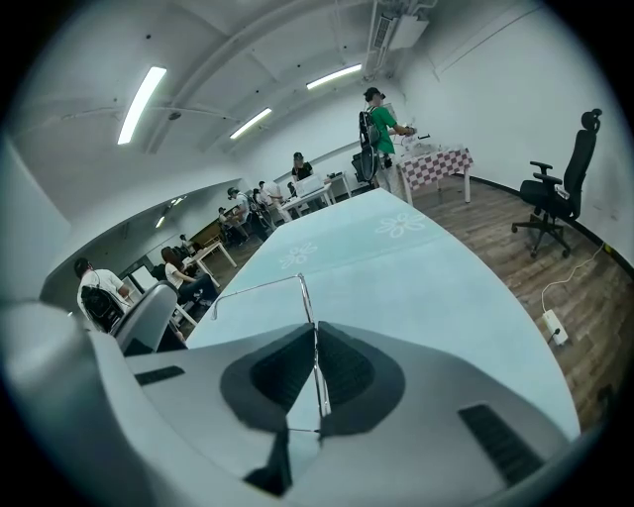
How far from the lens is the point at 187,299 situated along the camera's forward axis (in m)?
1.92

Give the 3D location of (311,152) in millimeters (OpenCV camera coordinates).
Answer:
(-129, -2744, 3741)

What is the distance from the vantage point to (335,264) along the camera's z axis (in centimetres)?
39.2

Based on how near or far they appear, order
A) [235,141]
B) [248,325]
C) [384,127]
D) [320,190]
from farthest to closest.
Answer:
[235,141], [320,190], [384,127], [248,325]

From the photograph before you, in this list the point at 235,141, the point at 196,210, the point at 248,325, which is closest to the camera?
the point at 248,325

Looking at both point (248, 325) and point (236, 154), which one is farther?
point (236, 154)

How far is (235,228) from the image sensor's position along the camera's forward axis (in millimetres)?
4593

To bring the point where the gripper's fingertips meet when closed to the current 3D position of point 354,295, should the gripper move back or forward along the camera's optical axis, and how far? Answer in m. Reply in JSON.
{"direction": "forward", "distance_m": 0.171}

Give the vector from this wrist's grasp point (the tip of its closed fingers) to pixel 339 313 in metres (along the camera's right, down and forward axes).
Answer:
(0.049, 0.060, 0.150)

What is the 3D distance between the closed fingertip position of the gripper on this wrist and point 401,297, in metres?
0.20

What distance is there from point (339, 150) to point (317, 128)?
2.751 feet

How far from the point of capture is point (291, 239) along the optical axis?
71.8 centimetres

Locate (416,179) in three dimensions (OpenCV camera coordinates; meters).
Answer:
(1.207, -0.859, 1.500)

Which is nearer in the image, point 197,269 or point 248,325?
point 248,325

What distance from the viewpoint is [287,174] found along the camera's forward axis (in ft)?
13.69

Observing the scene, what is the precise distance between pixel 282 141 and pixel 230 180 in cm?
195.5

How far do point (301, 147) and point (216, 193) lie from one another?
3018mm

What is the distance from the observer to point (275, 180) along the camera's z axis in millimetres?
4328

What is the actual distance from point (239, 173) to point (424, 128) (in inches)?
204.96

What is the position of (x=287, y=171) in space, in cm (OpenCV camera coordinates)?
(-84.8, -237.1, 412.2)

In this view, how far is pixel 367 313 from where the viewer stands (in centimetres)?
23.3

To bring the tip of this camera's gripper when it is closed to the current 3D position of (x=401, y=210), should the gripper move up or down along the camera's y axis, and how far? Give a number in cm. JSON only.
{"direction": "up", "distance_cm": 20.1}

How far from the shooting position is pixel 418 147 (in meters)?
1.54

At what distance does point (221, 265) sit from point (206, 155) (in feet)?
10.35

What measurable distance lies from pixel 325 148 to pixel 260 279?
4292mm

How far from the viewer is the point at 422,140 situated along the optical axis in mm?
1471
